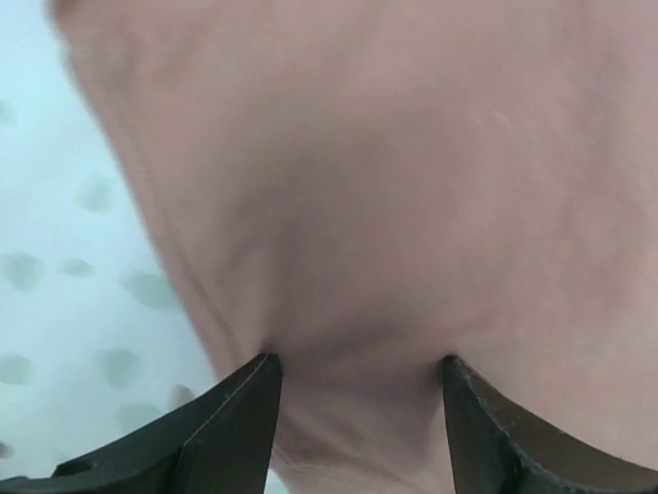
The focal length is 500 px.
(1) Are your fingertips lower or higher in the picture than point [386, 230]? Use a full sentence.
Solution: The fingertips are lower in the picture.
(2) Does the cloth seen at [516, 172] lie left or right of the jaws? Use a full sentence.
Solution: Compared with the jaws, the cloth seen at [516, 172] is off to the right.
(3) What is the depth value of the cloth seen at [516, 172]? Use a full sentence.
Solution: Seen from the camera, the cloth seen at [516, 172] lies at a depth of 13.1cm.
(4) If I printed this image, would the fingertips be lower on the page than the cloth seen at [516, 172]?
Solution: Yes.
